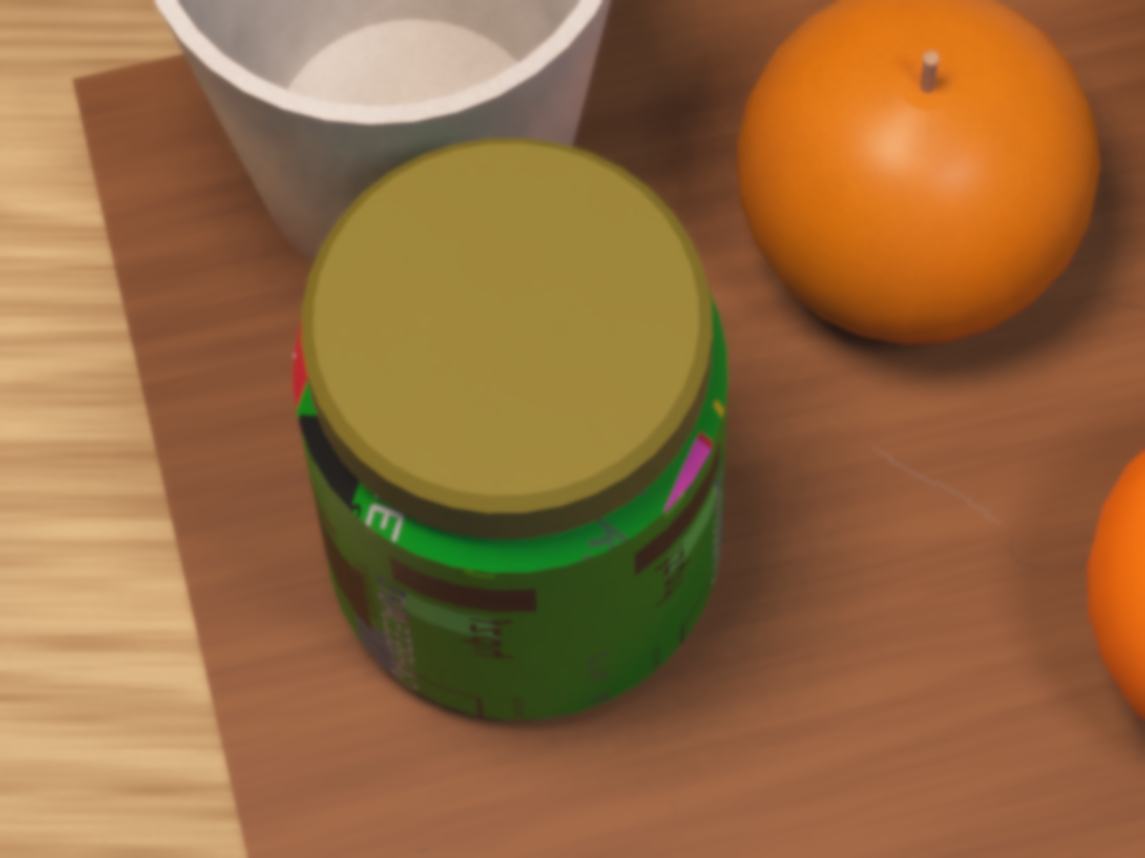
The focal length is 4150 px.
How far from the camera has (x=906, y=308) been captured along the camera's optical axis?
0.69 metres

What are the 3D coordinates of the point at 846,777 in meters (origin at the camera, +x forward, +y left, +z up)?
(0.700, -0.046, -0.059)

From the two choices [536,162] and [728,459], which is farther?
[728,459]

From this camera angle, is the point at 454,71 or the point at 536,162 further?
the point at 454,71

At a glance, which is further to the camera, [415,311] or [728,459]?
[728,459]

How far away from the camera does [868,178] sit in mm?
685

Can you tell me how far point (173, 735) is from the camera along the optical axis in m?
0.71

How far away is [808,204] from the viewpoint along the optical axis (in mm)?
690

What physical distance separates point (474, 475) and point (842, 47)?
4.69 inches

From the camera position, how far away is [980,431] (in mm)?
724

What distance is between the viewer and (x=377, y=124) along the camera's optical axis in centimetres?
64.9

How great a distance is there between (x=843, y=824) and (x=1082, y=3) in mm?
163

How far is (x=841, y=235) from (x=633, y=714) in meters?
0.09

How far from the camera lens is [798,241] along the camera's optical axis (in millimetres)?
695

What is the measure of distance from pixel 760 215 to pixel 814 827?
0.340 feet

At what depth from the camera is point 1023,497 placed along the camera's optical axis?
71.9 cm

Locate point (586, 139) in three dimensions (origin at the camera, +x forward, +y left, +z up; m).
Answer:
(0.747, -0.002, 0.052)

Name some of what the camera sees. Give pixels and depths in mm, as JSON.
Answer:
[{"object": "jar", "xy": [514, 426], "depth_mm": 622}]
